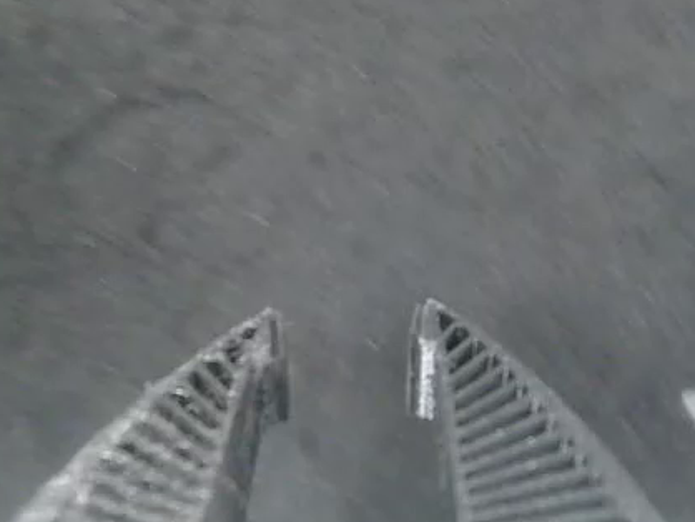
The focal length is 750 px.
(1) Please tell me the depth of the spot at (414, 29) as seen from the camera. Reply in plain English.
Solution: From the viewpoint of this photo, the spot at (414, 29) is 18 centimeters away.
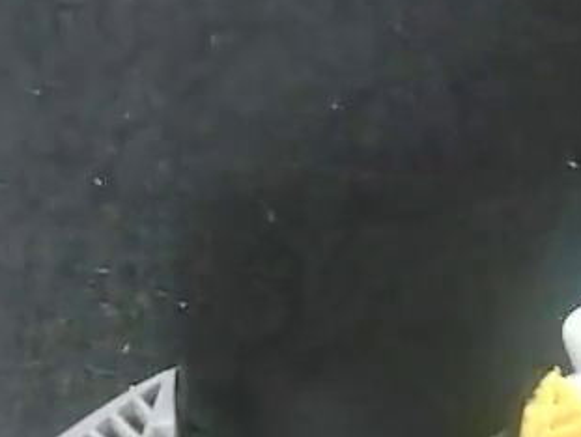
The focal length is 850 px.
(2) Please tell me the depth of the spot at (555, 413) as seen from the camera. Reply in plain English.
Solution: From the viewpoint of this photo, the spot at (555, 413) is 11 centimeters away.
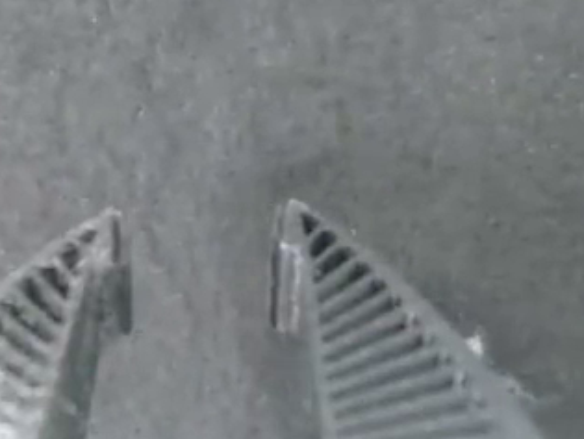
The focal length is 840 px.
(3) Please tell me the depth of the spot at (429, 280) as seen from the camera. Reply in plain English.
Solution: From the viewpoint of this photo, the spot at (429, 280) is 15 centimeters away.
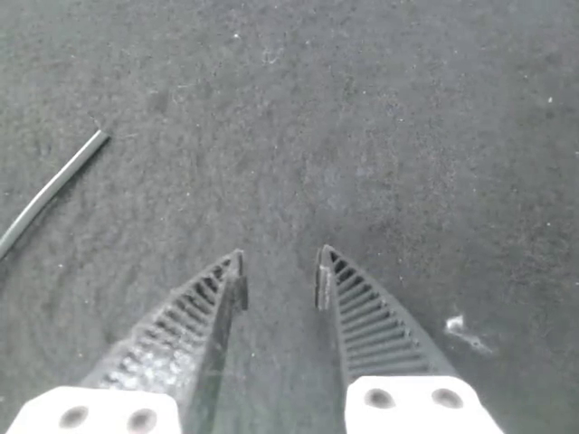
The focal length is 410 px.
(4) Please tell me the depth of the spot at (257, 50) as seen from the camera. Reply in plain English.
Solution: From the viewpoint of this photo, the spot at (257, 50) is 17 centimeters away.
